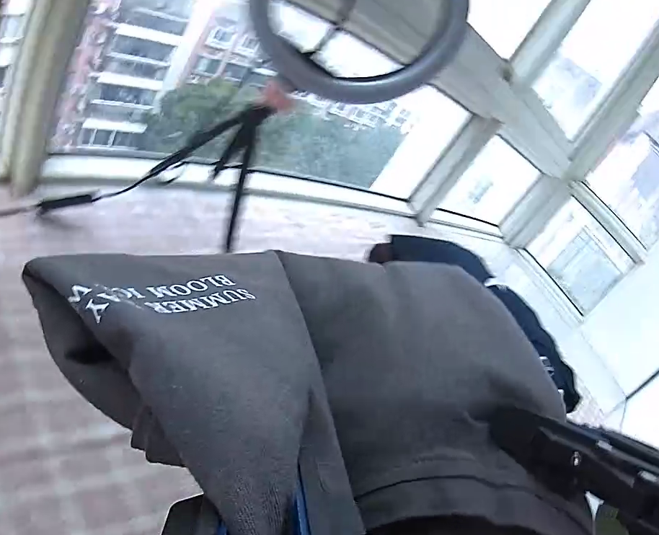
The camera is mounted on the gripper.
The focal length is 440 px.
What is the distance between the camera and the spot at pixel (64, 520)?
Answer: I'd estimate 22.6 centimeters.
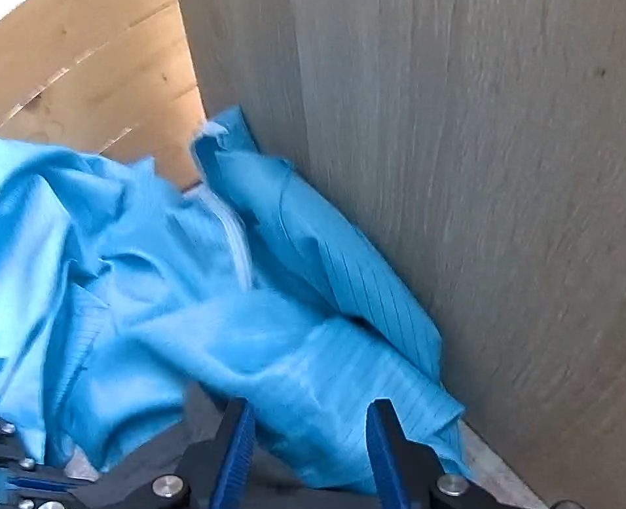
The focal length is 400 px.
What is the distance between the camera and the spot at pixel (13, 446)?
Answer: I'd estimate 16.3 centimeters.
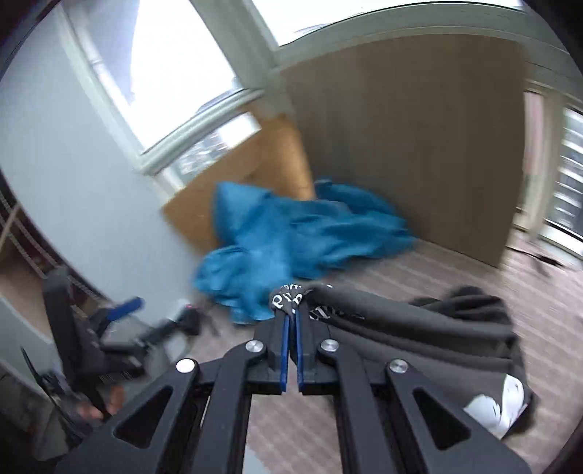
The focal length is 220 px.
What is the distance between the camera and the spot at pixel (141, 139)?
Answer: I'd estimate 44.9 centimeters.
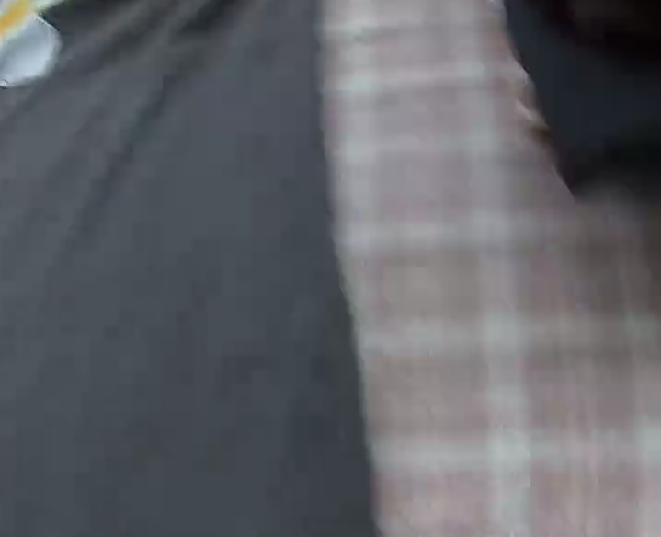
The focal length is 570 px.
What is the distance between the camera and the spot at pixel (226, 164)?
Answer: I'd estimate 24.1 centimeters.
